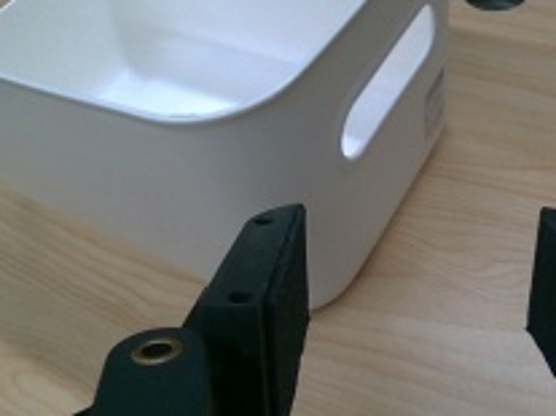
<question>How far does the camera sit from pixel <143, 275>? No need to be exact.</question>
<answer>34 centimeters.</answer>
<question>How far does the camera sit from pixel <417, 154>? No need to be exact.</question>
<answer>31 centimeters.</answer>
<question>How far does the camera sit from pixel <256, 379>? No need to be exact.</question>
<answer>8 centimeters.</answer>
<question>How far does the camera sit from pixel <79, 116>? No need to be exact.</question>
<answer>21 centimeters.</answer>
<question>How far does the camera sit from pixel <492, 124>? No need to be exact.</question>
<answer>34 centimeters.</answer>
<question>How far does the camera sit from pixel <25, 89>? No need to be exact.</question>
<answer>21 centimeters.</answer>
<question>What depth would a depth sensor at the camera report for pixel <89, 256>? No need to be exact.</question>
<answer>36 centimeters.</answer>
